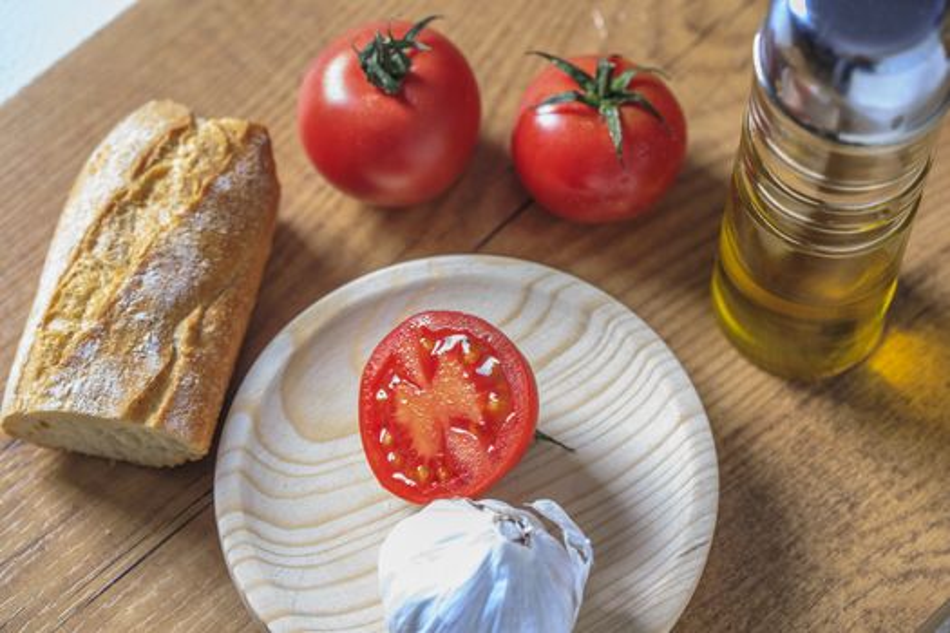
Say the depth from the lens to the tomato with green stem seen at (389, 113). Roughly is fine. about 28 inches
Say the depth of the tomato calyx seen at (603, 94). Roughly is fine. about 28 inches
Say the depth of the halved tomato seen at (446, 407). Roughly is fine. about 26 inches
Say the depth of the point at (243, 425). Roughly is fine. about 27 inches
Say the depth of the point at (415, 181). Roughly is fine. about 29 inches
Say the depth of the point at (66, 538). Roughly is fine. about 27 inches
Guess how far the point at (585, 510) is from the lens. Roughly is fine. about 27 inches
